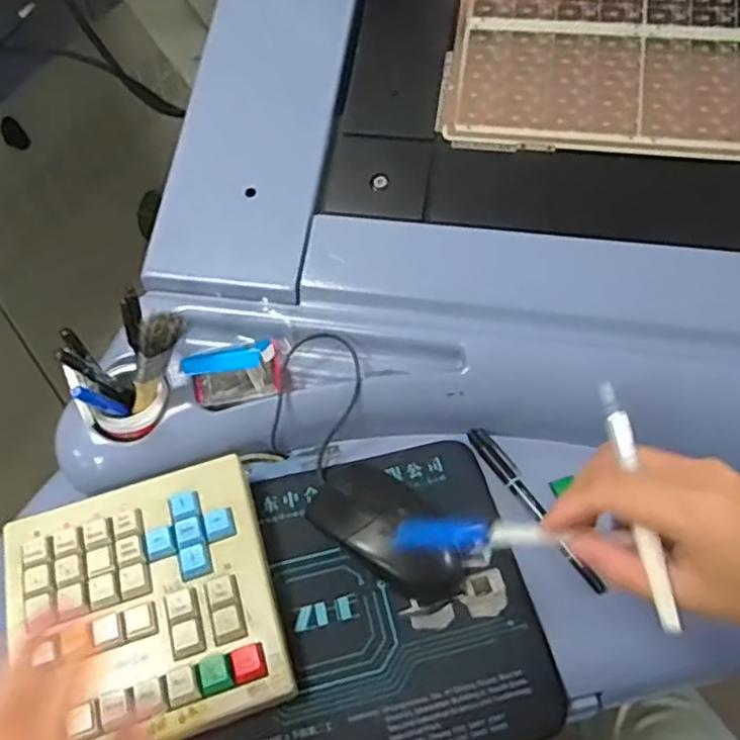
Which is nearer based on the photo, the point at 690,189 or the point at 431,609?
the point at 431,609

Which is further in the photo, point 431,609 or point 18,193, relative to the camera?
point 18,193

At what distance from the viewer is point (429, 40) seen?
1.829 ft

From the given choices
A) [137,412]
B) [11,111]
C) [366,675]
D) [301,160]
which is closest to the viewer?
[366,675]

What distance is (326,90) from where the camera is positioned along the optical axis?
1.810 feet

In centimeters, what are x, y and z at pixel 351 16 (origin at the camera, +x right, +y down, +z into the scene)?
(-1.6, -30.1, 56.6)

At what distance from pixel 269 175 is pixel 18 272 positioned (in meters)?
0.648

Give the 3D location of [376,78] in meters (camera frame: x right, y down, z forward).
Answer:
(0.005, -0.243, 0.554)

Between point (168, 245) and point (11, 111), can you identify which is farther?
point (11, 111)

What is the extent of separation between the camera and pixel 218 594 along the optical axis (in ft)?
1.335

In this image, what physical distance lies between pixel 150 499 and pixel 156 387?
8.5 cm

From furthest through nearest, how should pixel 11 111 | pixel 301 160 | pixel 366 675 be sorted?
pixel 11 111, pixel 301 160, pixel 366 675

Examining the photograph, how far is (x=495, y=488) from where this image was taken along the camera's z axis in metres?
0.477

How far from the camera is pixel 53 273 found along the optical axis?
106.6 cm

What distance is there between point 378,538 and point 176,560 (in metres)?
0.129

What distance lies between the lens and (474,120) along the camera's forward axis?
52.7cm

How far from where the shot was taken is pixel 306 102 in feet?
1.808

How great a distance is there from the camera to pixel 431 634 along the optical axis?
415mm

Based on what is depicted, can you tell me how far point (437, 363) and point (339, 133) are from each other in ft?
0.694

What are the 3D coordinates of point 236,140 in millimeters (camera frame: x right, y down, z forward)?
(-109, -188, 543)

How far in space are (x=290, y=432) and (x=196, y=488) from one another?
7.9 cm

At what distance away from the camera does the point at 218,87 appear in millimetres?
555

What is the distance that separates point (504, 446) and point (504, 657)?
0.149 meters
